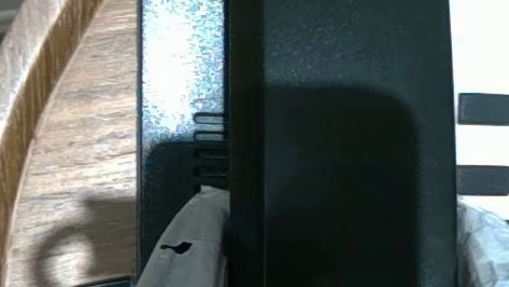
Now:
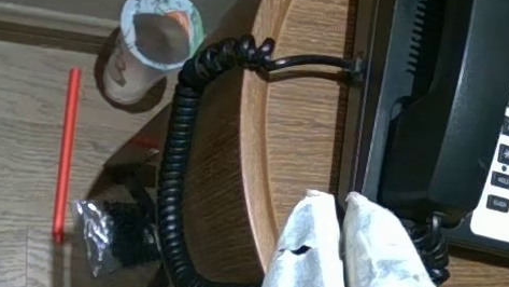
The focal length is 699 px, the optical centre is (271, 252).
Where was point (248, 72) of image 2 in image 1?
out of view
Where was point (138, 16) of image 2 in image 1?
hidden
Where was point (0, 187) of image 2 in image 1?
hidden
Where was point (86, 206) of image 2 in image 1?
hidden
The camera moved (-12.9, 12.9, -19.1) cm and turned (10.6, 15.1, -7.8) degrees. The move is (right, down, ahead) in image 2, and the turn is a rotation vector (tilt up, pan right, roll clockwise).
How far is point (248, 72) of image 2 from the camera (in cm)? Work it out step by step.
In image 1: out of view, so can't triangulate
Depth by eye: about 34.7 cm
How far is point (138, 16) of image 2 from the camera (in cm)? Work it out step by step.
In image 1: hidden, so can't triangulate
Depth by eye: about 78.7 cm
